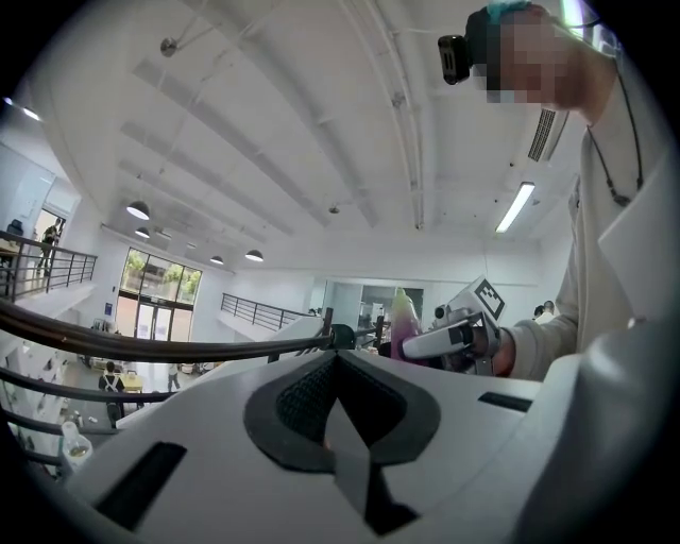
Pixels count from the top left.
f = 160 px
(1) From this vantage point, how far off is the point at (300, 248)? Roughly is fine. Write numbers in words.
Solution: Sixteen feet
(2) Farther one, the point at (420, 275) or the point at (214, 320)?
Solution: The point at (214, 320)
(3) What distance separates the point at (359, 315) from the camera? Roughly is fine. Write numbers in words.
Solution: Seventeen feet
